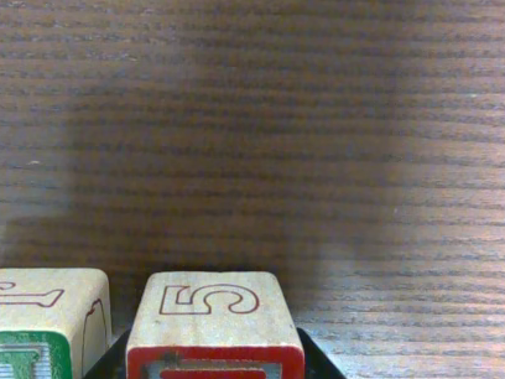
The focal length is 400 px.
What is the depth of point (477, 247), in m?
0.098
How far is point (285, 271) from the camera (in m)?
0.099
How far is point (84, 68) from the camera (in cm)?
8.8
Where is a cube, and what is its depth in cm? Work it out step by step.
Location: (217, 364)
Edge pixels: (126, 352), (302, 352)
Size in pixels = 302 - 126 = 176 px
Real size: about 3.0 cm
Depth = focal length * real size / size in pixels = 400 * 3.0 / 176 = 6.8 cm
